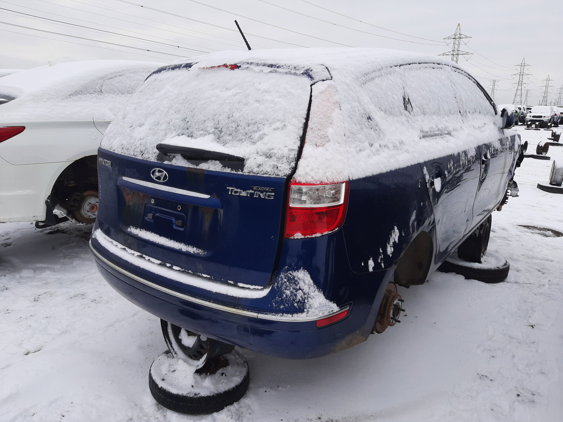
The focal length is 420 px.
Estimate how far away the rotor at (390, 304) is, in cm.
207.7
